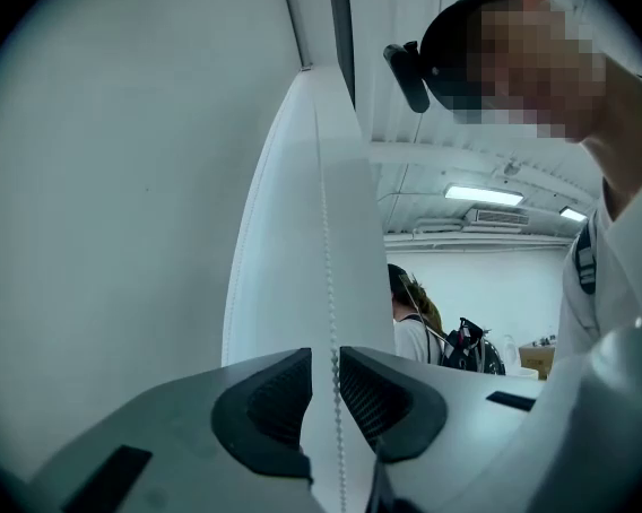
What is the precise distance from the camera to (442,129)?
112.9 cm

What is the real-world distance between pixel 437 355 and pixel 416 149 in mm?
1663

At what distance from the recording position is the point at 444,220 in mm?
2257

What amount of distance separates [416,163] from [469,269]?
84.59 inches

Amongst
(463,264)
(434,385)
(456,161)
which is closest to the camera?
(434,385)

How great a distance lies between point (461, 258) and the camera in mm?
2435

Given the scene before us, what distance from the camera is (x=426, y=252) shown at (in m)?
2.608

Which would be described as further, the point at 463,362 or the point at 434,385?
the point at 463,362

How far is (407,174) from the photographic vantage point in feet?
5.506

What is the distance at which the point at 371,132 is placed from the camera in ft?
4.197

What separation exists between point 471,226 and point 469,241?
23.3 centimetres

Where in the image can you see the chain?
(327,258)

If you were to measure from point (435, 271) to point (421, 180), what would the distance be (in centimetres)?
151.1

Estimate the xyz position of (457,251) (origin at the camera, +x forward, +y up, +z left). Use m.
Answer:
(2.466, 0.109, -2.326)

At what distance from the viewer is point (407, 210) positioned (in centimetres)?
223.9

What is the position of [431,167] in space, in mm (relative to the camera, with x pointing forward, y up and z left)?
(1539, 965, -1177)

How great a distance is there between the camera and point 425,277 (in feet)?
8.004
